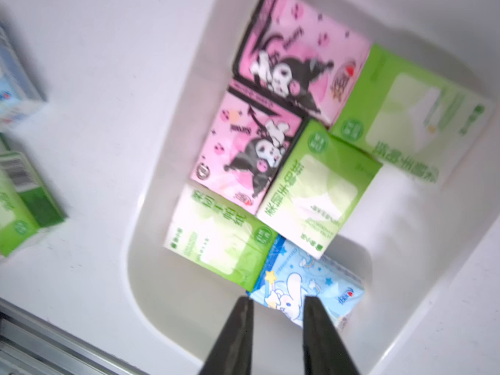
**Which of the two gets the larger horizontal pixel coordinate, the green packet at 413,118 or the light blue packet at 294,277?**
The green packet.

**In a horizontally flipped copy of this photo, which side of the green packet at 413,118 would the light blue packet at 294,277 be on: left or right?**
Right.

